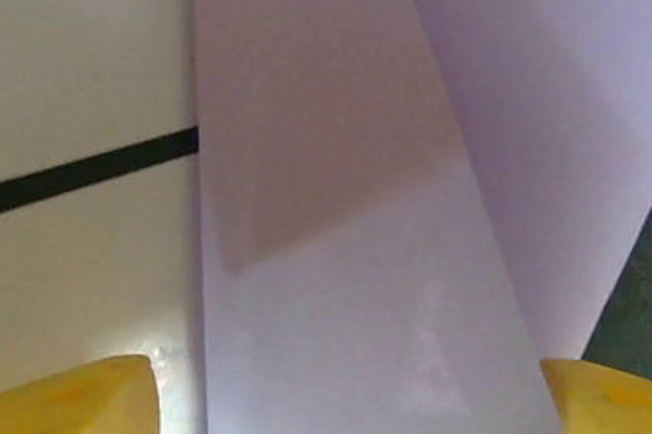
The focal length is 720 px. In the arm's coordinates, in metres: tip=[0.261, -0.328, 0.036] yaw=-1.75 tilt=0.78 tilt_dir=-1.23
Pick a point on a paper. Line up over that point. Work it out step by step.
Paper: at (381, 418)
Where the gripper would land: (333, 388)
Error right in the image ≈ 0.005 m
Error up in the image ≈ -0.004 m
Image right, in the arm's axes = (cos(yaw), sin(yaw)) = (cos(-1.75), sin(-1.75)) = (-0.178, -0.984)
Image up, in the arm's axes = (-sin(yaw), cos(yaw)) = (0.984, -0.178)
Move = error right × image right + error up × image up = 0.005 × (-0.178, -0.984) + (-0.004) × (0.984, -0.178) = (-0.005, -0.004) m
Target = tip + move = (0.261, -0.328) + (-0.005, -0.004) = (0.256, -0.332) m
Distance to move = √((-0.005)² + (-0.004)²) = 0.006 m
Already lined up (within 0.02 m)? 0.006 < 0.02, so yes
